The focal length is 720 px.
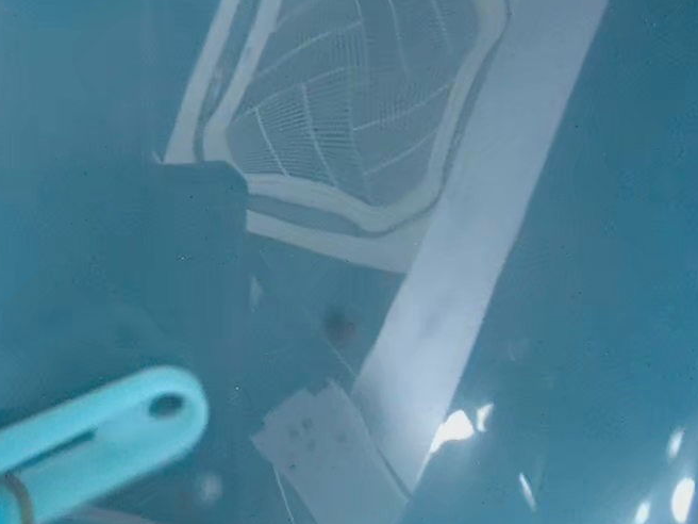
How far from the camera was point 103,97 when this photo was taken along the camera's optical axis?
78mm

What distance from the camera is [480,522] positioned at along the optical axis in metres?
0.12

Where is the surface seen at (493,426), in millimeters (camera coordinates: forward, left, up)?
(115, -18, -21)

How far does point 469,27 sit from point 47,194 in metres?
0.05

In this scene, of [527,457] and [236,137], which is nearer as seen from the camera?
[236,137]

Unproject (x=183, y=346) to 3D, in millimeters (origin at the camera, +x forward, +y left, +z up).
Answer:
(94, 22, -11)

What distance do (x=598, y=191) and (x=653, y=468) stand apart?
0.147 ft

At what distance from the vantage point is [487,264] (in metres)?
0.10

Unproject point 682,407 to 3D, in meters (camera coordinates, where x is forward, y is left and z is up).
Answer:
(0.124, -0.043, -0.018)

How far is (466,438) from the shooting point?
4.52 inches

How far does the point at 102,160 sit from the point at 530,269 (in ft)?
0.19

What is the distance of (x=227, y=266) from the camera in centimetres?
9.2

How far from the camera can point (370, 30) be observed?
8.6cm

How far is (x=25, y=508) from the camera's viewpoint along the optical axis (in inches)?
3.72

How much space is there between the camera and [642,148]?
10.4 cm

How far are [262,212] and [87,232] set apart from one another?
22 mm

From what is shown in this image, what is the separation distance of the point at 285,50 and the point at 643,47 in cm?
4.1

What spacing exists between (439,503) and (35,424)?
0.199 ft

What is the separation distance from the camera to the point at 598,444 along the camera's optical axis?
0.12m

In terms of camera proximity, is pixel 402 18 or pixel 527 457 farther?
pixel 527 457
